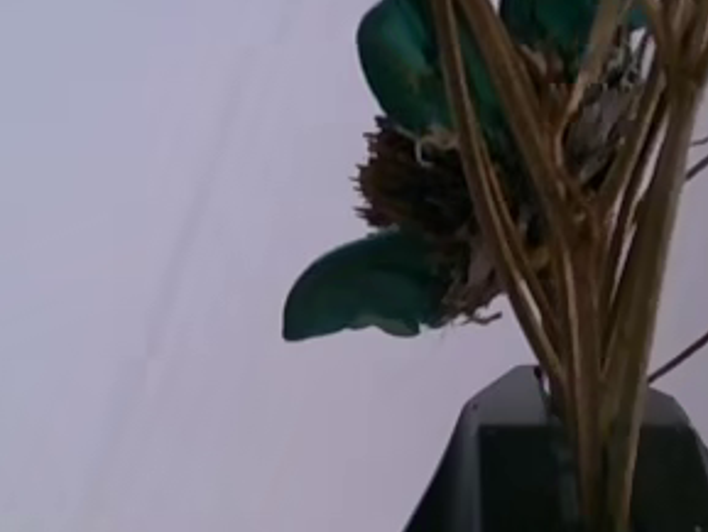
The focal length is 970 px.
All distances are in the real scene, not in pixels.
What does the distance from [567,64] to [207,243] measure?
642 mm

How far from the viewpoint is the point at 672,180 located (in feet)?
0.240

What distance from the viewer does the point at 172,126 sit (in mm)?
678

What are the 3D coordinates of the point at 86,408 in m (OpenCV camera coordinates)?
(-0.175, 0.095, 0.661)

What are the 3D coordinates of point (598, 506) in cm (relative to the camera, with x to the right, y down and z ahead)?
(1.8, 1.8, 6.9)

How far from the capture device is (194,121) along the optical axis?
2.258ft

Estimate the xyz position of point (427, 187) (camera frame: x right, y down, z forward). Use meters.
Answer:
(0.007, -0.008, 0.096)

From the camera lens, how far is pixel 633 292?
7.2cm

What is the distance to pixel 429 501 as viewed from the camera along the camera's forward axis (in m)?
0.075

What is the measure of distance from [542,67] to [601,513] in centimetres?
3.9

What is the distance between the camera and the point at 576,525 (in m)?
0.066

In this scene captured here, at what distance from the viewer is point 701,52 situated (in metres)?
0.077

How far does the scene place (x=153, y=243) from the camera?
0.682 meters

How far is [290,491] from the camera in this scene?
32.26 inches

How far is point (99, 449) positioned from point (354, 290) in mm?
611
